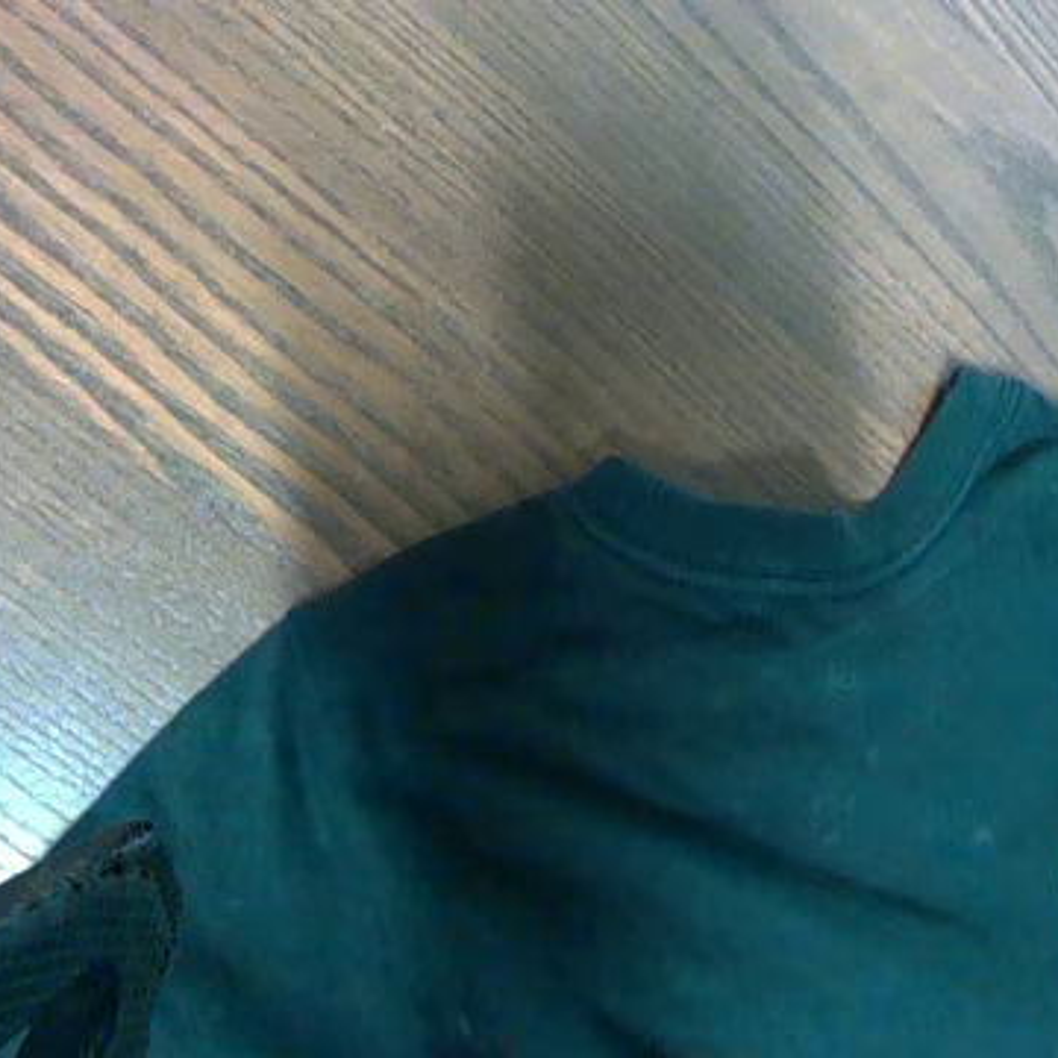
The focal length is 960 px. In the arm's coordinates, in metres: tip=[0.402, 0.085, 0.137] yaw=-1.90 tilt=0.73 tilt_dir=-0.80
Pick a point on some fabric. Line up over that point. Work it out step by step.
Fabric: at (636, 789)
Spot straight below the gripper: (391, 767)
Gap right in the picture ≈ 0.063 m
Gap up in the picture ≈ -0.007 m
Picture right, in the arm's axes = (cos(yaw), sin(yaw)) = (cos(-1.90), sin(-1.90)) = (-0.323, -0.946)
Picture up, in the arm's axes = (-sin(yaw), cos(yaw)) = (0.946, -0.323)
Move = gap right · picture right + gap up · picture up = 0.063 · (-0.323, -0.946) + (-0.007) · (0.946, -0.323) = (-0.027, -0.057) m
Target = tip + move = (0.402, 0.085) + (-0.027, -0.057) = (0.375, 0.028) m
Distance to move = √((-0.027)² + (-0.057)²) = 0.063 m
Already lined up (within 0.02 m)? 0.063 ≥ 0.02, so no
